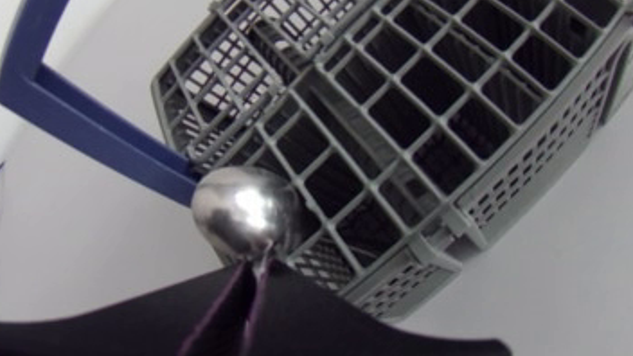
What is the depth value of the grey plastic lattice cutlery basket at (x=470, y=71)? 0.118 m
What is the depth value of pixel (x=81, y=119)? 0.099 m
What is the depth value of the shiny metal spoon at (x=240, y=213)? 0.112 m
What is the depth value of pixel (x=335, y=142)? 0.126 m
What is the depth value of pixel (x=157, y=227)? 0.331 m
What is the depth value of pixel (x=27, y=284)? 0.434 m
